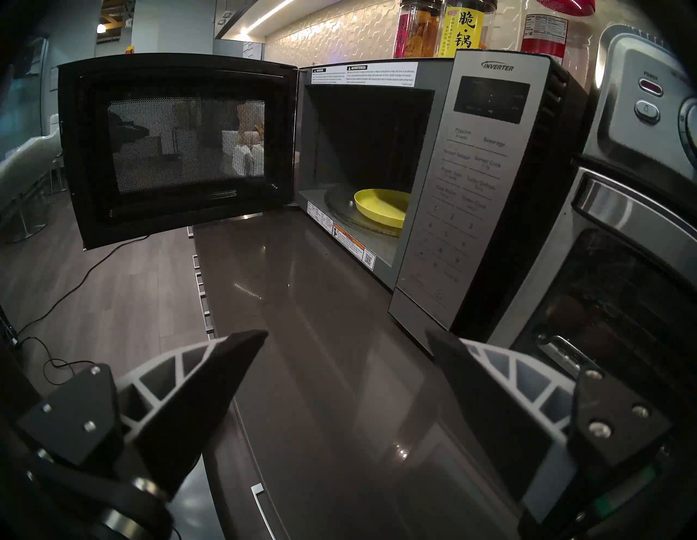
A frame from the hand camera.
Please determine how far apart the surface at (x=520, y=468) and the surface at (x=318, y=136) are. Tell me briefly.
Estimated: 631 mm.
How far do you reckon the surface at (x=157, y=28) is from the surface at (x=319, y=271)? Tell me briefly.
5566 mm
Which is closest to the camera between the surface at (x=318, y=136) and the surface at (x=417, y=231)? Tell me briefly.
The surface at (x=417, y=231) is in front.
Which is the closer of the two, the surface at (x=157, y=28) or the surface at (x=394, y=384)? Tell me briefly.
The surface at (x=394, y=384), it seems.
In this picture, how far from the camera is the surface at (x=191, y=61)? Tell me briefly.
Somewhere near 389 mm.
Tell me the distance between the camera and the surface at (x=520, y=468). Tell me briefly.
It's 55 mm away.
